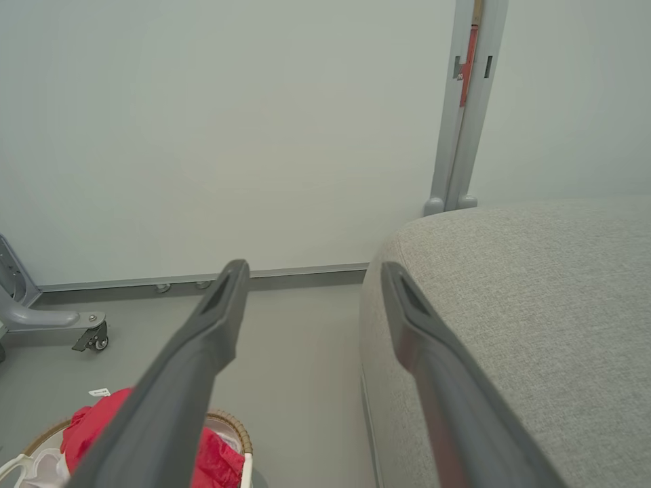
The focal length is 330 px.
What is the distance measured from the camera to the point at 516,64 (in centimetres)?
59.7

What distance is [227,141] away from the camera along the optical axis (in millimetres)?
625

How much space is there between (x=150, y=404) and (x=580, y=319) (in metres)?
0.307

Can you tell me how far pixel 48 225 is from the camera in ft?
2.233

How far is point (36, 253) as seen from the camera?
0.714 metres

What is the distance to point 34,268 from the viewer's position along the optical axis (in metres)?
0.735

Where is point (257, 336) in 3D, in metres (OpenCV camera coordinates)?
(-0.149, 0.204, 0.722)

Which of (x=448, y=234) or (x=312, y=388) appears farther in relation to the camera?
(x=312, y=388)

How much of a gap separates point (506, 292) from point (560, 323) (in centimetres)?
4.7

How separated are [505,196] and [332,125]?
407mm

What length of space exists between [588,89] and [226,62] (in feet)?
2.179

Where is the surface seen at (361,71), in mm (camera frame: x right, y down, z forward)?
(64, -303, 585)

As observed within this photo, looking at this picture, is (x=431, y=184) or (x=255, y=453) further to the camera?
(x=431, y=184)

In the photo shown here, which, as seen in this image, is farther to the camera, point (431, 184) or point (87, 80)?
point (431, 184)

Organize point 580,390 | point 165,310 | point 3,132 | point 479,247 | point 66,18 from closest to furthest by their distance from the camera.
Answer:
point 580,390 → point 479,247 → point 66,18 → point 3,132 → point 165,310

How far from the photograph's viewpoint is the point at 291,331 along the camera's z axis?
732 mm

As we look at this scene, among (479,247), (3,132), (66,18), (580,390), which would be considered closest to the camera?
(580,390)

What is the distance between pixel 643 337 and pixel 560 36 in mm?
570

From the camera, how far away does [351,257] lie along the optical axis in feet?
2.609

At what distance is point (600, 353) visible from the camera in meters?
0.237

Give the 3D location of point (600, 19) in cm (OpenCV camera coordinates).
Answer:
(47.0, -38.3, 56.7)

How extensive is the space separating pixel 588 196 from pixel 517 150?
0.710 ft

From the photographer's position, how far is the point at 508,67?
0.600 m
